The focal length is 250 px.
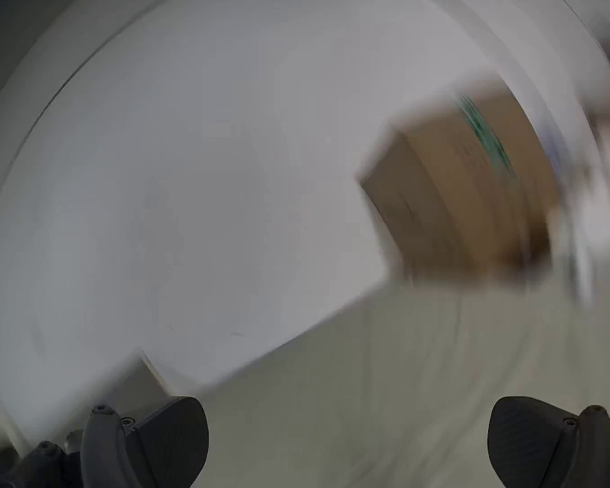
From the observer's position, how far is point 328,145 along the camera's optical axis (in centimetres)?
122.0

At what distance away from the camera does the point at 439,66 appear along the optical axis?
1210 millimetres

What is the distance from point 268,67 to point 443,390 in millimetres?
1588

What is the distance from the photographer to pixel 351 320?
99.6 centimetres

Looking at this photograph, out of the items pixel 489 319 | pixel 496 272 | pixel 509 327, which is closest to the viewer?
pixel 509 327

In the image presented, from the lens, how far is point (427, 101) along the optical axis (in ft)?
3.989

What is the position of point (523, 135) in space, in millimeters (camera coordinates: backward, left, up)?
(-598, -708, 410)

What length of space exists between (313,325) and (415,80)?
148.3cm

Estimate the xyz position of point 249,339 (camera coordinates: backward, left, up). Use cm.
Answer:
(-121.6, 29.3, -47.6)

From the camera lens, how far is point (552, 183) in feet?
1.948

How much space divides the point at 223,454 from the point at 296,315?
79.8 cm

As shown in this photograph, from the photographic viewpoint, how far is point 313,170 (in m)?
1.221

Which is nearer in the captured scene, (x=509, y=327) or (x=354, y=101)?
(x=509, y=327)

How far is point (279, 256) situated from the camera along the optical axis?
4.006 feet

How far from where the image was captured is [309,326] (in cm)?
120.0

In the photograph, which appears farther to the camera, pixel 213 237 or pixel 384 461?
pixel 213 237

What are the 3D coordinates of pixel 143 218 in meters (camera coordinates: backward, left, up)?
(-1.224, 0.876, 0.163)

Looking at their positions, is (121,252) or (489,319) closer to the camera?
(489,319)

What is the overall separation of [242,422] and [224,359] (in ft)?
2.295

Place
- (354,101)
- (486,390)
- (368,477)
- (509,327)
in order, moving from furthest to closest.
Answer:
(354,101), (509,327), (486,390), (368,477)

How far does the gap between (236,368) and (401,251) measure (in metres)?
0.962

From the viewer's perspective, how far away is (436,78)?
3.978 ft

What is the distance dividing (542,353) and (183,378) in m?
1.568
